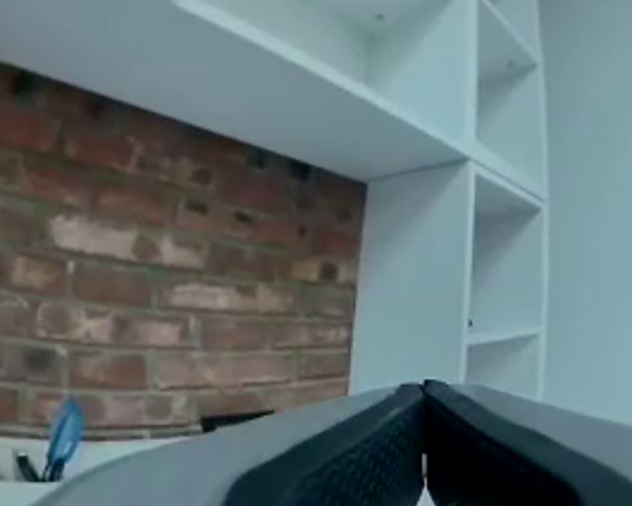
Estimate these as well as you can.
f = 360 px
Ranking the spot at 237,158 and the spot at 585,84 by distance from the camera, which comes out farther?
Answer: It would be the spot at 585,84.
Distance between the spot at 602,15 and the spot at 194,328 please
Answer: roughly 134.0 centimetres
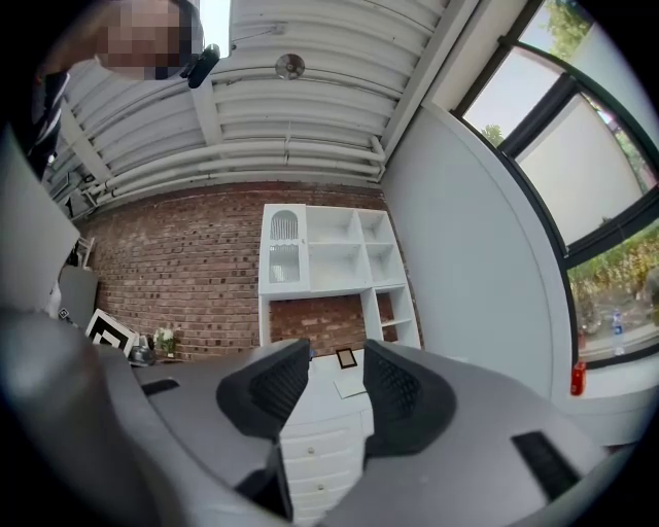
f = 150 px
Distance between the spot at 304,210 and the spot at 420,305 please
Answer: roughly 127.7 centimetres
